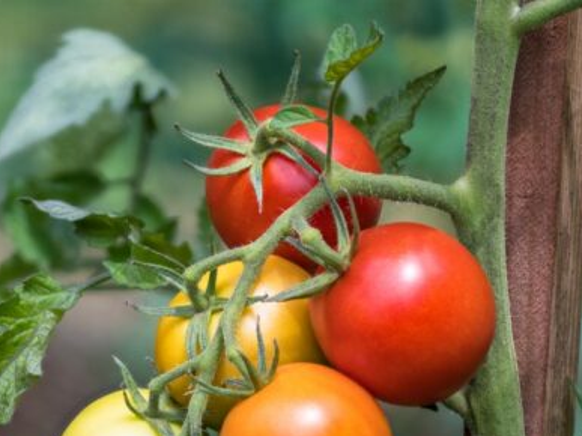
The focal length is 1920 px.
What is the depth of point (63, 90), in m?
0.80
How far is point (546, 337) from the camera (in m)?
0.69
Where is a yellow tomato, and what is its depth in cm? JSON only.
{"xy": [260, 313], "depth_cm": 64.7}
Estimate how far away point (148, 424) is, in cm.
64.7
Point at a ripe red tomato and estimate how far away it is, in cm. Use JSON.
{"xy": [408, 314], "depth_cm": 61.9}
